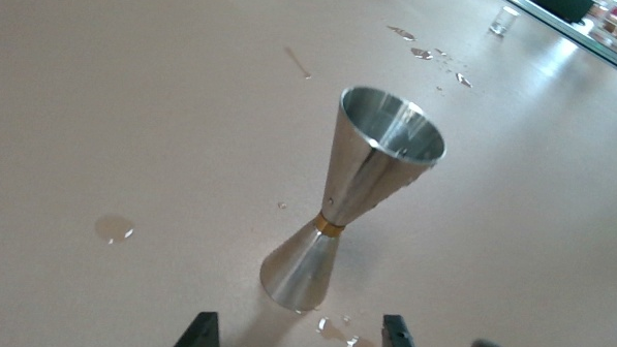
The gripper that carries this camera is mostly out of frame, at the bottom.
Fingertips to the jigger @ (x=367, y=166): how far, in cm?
7.7 centimetres
